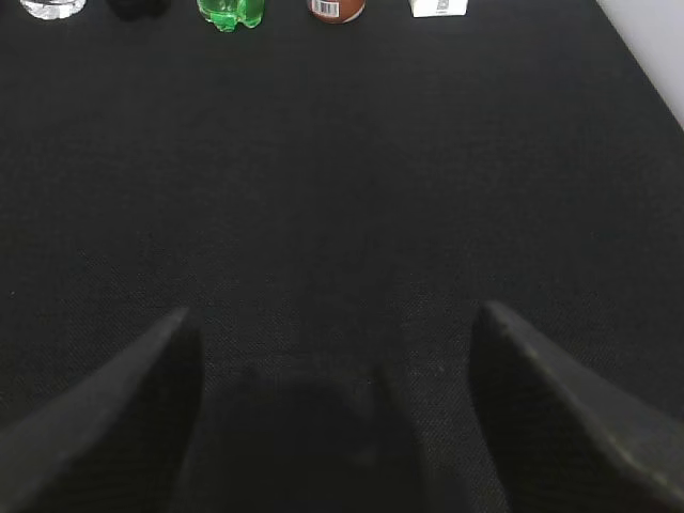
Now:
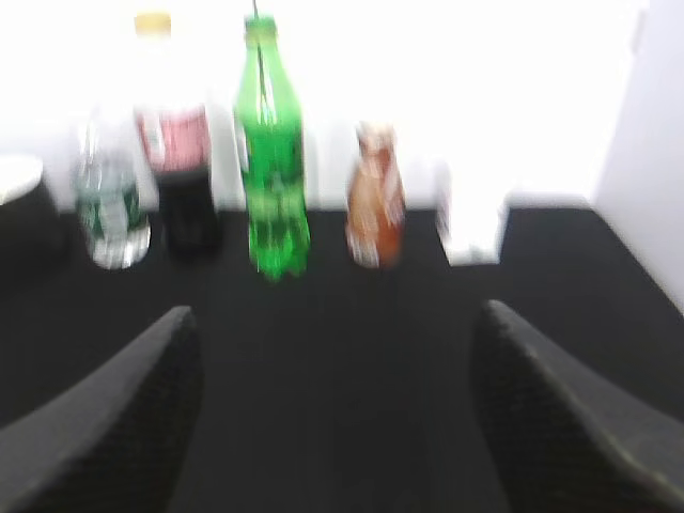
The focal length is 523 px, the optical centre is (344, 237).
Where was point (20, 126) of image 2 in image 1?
out of view
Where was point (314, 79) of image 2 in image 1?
out of view
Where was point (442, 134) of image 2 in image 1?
out of view
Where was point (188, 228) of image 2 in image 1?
out of view
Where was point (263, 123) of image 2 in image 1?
out of view
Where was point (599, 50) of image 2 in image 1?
out of view
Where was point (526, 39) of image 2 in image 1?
out of view
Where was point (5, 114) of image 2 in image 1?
out of view
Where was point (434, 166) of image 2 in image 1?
out of view
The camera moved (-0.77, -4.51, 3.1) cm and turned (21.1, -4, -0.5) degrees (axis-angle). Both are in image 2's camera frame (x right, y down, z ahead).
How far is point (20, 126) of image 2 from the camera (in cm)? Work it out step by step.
In image 1: out of view, so can't triangulate
Estimated depth ≈ 66.8 cm
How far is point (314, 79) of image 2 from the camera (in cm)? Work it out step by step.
In image 1: out of view, so can't triangulate
Estimated depth ≈ 65.1 cm
